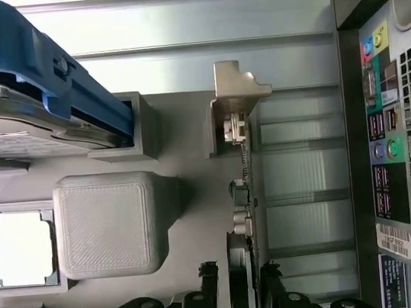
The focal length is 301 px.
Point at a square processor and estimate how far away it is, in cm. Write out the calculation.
Location: (20, 248)
Edges: (17, 212), (21, 285)
Apparent span = √((21 − 17)² + (285 − 212)²) = 73 px
True span ≈ 5.1 cm
Distance from the camera = focal length × true span ÷ apparent span = 301 × 5.1 ÷ 73 = 21.0 cm
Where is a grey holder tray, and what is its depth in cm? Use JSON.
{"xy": [184, 152], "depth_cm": 21.9}
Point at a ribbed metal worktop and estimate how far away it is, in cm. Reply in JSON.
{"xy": [207, 45], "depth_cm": 22.3}
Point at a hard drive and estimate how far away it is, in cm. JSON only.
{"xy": [55, 83], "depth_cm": 8.9}
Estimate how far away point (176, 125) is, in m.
0.219
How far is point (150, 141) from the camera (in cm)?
19.8
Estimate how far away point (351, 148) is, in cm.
21.1
